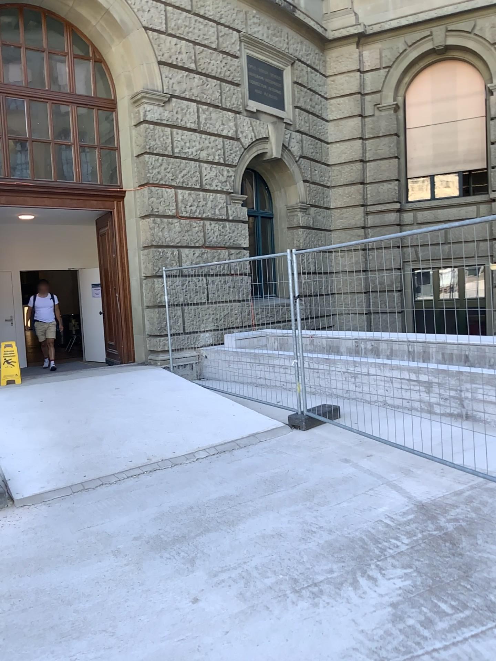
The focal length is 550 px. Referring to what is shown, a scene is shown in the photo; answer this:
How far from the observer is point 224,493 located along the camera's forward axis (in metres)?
4.37

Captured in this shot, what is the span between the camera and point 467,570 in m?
2.99

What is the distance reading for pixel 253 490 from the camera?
14.4ft

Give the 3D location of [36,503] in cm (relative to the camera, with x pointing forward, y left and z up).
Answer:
(443, 170, -145)

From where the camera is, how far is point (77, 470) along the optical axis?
485cm

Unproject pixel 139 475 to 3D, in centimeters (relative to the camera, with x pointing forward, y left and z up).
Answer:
(492, 96, -136)

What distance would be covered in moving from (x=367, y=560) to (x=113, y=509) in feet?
6.60

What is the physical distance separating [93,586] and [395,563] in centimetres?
173

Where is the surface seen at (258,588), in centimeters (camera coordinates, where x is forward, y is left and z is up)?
(298, -6, -144)

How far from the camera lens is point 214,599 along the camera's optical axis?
2.92 meters

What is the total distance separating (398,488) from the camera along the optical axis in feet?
13.9

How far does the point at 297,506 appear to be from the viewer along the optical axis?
4.03 meters

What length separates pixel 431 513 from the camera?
12.2 ft

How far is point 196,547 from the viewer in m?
3.51
